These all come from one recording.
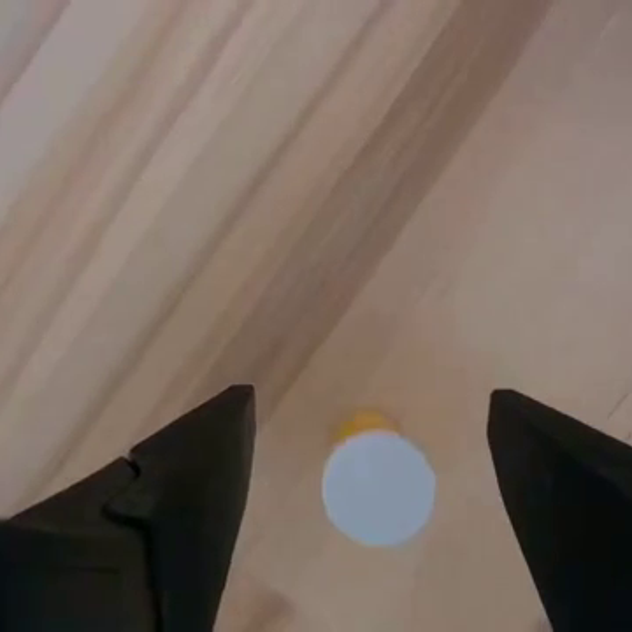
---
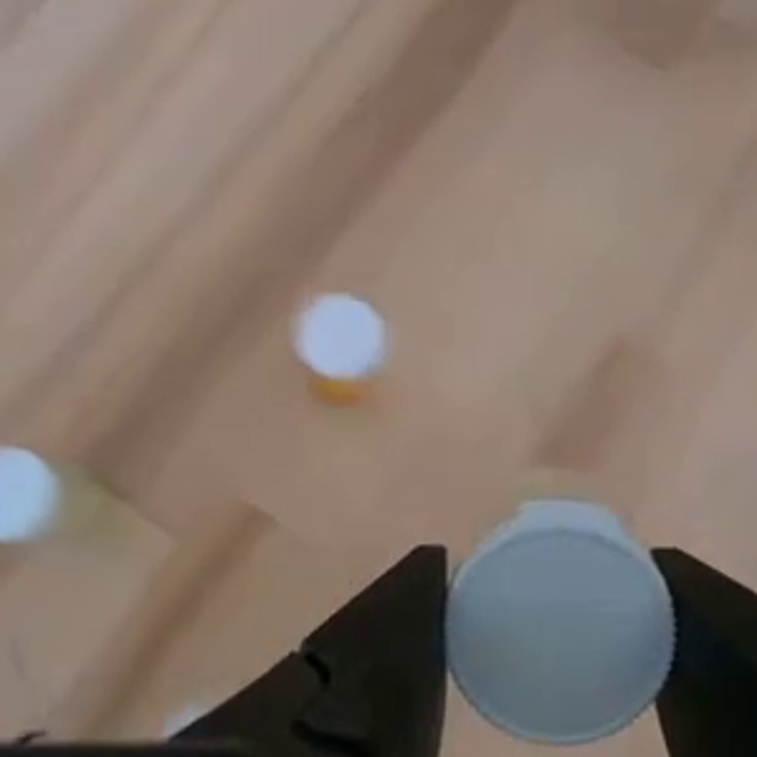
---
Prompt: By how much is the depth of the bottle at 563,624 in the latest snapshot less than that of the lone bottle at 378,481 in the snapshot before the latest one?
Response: 0.044 m

